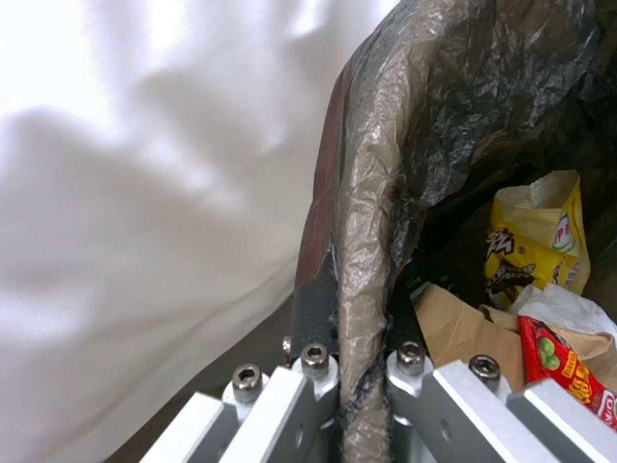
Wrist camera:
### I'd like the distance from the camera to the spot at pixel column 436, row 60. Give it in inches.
The depth is 4.1 in.

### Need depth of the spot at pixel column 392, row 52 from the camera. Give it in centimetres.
I'd estimate 10.4 cm.

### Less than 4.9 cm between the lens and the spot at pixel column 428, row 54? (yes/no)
No.

